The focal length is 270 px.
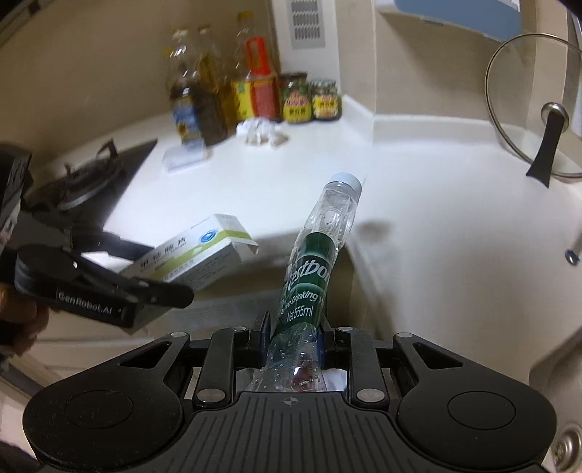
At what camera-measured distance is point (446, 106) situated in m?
0.42

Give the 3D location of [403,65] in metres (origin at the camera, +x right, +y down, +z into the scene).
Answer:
(0.205, -0.329, 0.369)

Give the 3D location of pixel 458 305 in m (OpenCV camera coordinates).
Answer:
(0.160, 0.051, 0.216)

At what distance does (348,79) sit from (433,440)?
0.65 meters

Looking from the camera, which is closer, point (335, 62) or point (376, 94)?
point (376, 94)

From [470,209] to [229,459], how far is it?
393 millimetres

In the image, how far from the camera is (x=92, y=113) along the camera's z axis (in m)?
0.63

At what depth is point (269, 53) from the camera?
1.613 ft

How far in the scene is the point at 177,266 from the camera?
0.20 m

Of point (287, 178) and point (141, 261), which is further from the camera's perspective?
point (287, 178)

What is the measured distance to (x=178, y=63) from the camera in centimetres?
41.7

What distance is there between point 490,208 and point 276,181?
32.6 centimetres

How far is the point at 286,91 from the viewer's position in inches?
20.90

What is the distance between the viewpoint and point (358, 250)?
28.5cm

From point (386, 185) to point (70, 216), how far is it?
1.957ft

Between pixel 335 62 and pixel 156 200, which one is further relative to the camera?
pixel 335 62

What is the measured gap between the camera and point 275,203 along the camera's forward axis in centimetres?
35.7
